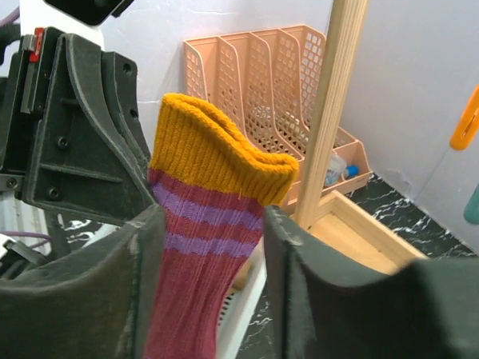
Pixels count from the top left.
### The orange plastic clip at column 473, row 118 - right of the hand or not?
Yes

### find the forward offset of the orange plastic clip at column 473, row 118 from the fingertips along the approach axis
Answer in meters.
0.124

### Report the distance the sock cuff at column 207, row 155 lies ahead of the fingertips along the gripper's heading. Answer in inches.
1.0

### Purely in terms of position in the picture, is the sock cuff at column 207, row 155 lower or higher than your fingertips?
Higher

